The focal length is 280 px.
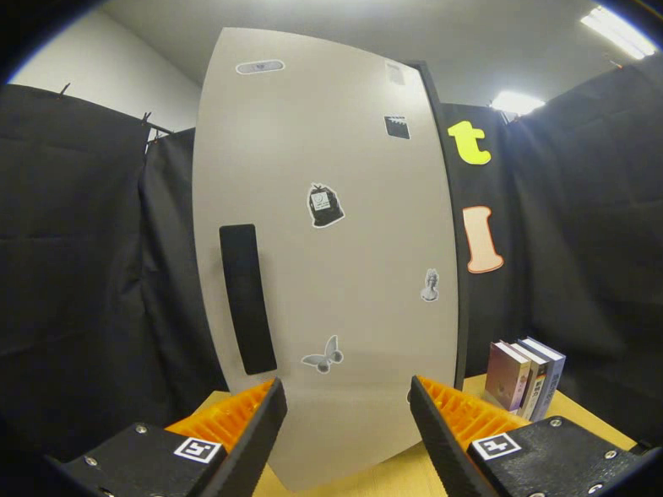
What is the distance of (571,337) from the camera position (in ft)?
2.375

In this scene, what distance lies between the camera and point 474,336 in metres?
0.962

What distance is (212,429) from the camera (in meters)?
0.081

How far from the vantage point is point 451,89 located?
6.378ft

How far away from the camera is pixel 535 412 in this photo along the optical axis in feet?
1.363

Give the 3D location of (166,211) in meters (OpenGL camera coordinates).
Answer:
(-0.670, 0.182, -0.977)

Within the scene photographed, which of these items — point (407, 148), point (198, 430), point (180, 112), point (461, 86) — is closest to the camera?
point (198, 430)

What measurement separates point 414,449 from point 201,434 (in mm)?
639

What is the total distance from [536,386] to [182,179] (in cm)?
143.0

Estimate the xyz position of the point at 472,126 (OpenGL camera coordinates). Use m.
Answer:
(0.642, 0.674, -1.057)

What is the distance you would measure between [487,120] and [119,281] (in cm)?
178.0

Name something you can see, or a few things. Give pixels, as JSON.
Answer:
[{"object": "butterfly", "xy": [325, 356]}, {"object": "long black handle", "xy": [247, 298]}, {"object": "cabinet door", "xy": [327, 255]}]

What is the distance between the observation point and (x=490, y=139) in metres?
1.050

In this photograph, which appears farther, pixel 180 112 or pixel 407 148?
pixel 180 112

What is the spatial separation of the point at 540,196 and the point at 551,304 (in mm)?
528

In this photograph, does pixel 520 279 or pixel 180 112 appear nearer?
pixel 520 279

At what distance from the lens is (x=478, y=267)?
99.1 centimetres

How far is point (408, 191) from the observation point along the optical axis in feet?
1.104
